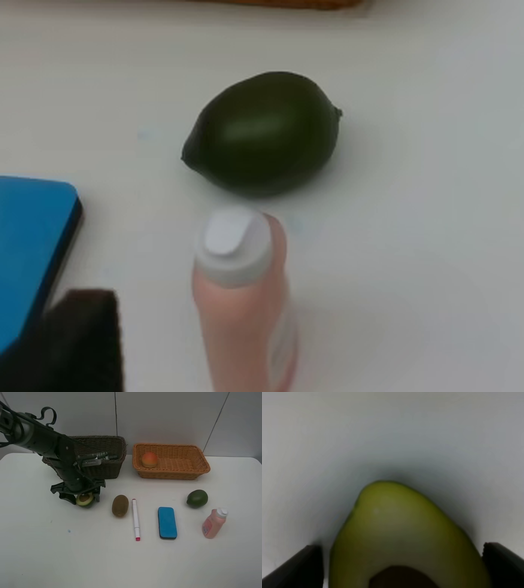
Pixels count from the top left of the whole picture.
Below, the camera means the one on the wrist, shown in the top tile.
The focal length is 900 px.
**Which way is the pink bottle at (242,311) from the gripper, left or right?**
Left, I think.

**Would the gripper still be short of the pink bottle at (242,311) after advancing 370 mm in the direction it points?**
no

